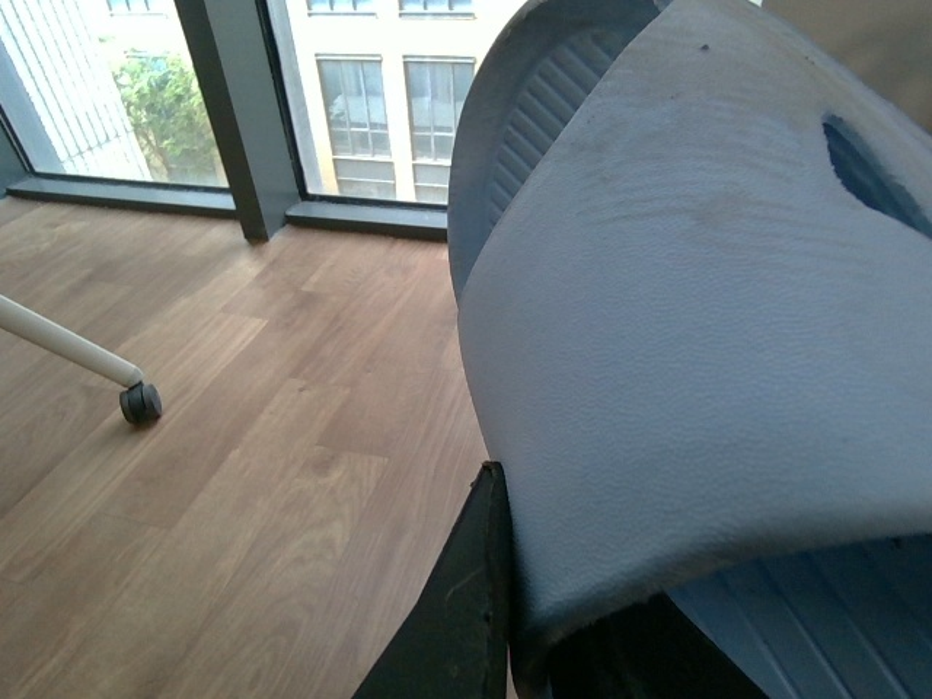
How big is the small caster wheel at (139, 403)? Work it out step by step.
Physical span: about 5.4 cm
Opposite edges: (134, 386), (146, 422)
Span in the image = sqrt((146 - 134)^2 + (422 - 386)^2) = 38 px
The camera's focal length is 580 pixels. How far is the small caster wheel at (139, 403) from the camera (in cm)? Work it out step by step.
Distance from the camera = focal length * physical span / span in the image = 580 * 5.4 / 38 = 82.4 cm
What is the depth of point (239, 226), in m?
1.318
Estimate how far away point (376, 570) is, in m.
0.620
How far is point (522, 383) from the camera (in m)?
0.087
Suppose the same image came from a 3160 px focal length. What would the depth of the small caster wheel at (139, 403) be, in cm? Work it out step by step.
Distance from the camera = focal length * physical span / span in the image = 3160 * 5.4 / 38 = 449.1 cm
